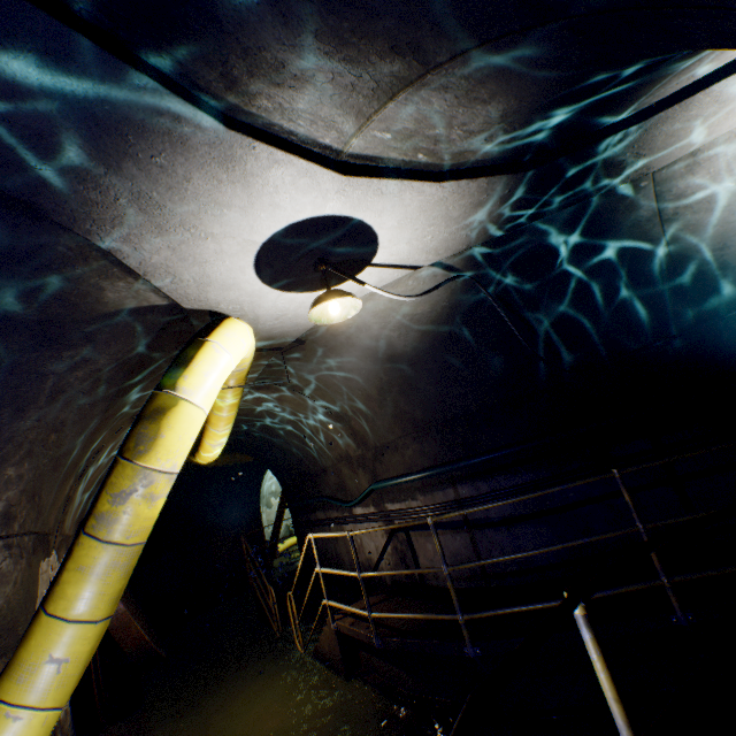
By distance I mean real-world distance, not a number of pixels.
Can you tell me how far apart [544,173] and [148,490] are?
3855 millimetres

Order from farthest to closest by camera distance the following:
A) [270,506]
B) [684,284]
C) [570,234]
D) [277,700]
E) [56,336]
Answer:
[270,506], [277,700], [684,284], [570,234], [56,336]

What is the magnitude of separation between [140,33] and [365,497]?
21.7ft

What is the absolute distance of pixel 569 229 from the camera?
159 inches

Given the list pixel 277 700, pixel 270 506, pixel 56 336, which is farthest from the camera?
pixel 270 506

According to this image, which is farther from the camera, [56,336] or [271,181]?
[56,336]

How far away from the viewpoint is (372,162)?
8.35 feet

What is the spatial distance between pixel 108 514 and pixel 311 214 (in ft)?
8.08

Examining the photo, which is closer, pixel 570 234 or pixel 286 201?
pixel 286 201

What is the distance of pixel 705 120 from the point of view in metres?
2.98

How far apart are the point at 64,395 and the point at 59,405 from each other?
0.11 m

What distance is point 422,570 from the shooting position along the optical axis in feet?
13.2

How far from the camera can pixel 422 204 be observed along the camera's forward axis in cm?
296

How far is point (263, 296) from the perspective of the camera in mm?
3578

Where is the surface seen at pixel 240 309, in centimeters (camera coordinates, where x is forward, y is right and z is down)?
(370, -128, -58)

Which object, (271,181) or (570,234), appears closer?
(271,181)

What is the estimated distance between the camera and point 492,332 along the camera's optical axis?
4820 mm

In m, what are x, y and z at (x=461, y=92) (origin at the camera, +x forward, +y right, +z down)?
(1.91, 0.49, -1.43)

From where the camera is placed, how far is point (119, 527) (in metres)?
2.41

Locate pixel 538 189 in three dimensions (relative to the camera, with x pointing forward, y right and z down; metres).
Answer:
(3.21, 1.49, -1.56)

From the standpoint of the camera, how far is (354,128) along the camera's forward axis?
2.18 metres

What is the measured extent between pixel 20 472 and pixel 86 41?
3.32 meters

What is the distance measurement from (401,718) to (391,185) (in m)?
5.33
